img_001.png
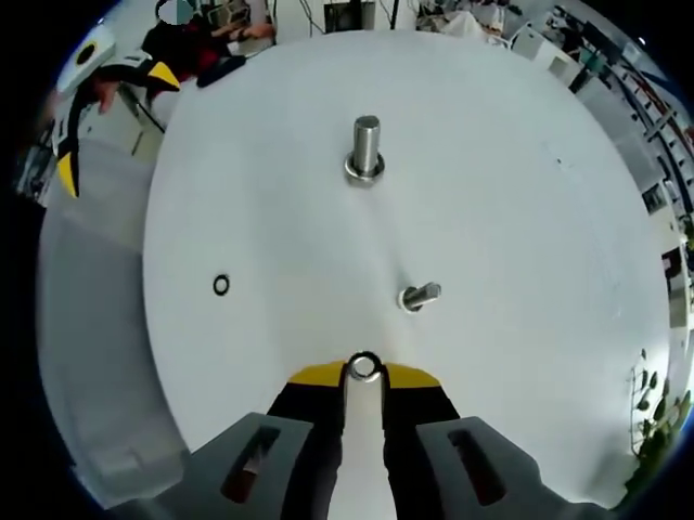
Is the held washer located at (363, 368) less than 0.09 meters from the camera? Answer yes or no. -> no
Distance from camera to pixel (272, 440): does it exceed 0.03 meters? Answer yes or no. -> yes
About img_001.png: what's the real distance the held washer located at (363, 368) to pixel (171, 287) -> Approximately 0.199 meters.
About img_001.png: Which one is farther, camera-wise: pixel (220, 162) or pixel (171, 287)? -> I think pixel (220, 162).
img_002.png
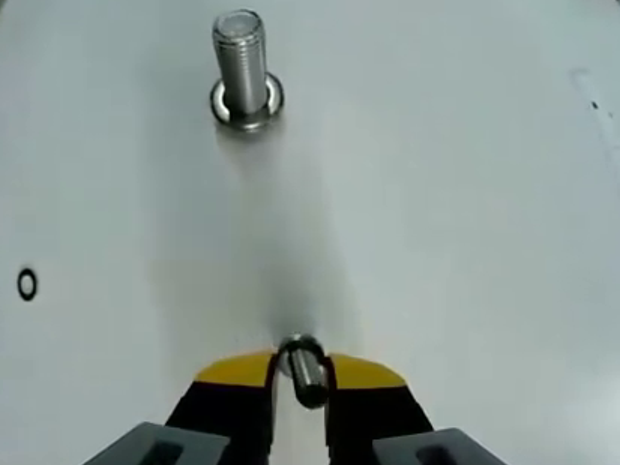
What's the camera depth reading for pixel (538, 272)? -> Roughly 0.159 meters.
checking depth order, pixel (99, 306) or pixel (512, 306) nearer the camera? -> I'd say pixel (99, 306).
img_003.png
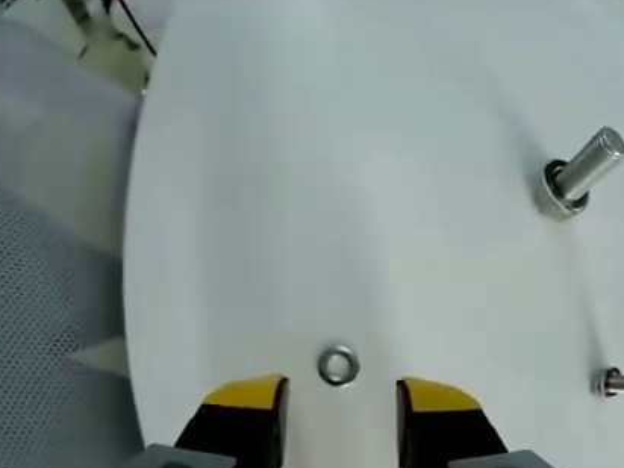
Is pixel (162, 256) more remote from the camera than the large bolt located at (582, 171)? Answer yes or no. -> yes
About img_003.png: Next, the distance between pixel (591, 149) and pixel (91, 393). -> Around 0.296 meters.
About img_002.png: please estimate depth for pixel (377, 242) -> Roughly 0.152 meters from the viewpoint.
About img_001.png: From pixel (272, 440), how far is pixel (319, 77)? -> Just about 0.387 meters.
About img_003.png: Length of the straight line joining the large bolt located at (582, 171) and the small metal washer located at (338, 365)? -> 0.155 meters or so.
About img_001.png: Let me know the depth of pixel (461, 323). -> That's 0.167 meters.
